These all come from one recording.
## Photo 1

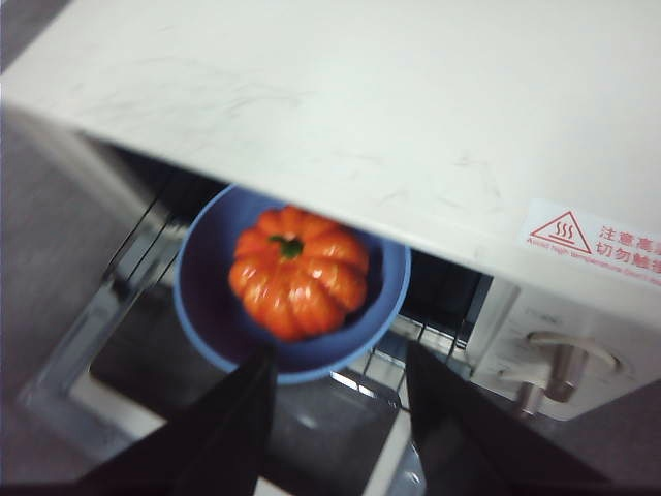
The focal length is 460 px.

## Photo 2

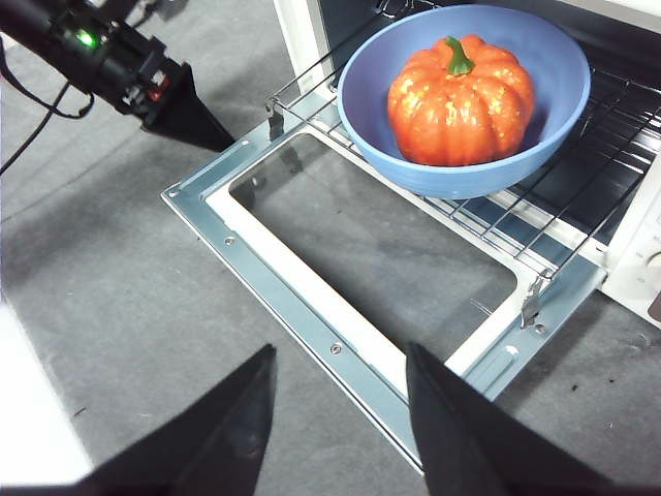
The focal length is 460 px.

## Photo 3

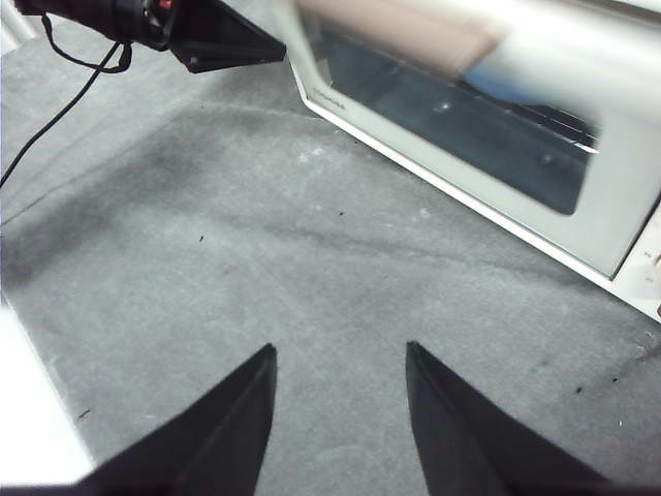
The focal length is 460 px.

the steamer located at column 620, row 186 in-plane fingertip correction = 139mm right, 16mm up.
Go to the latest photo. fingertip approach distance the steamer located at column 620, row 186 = 122mm.
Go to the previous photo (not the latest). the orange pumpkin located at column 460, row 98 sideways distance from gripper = 63mm right.
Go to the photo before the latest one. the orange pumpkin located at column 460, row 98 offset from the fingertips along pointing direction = 153mm.
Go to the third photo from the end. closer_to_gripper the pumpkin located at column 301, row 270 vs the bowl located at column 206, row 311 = The pumpkin.
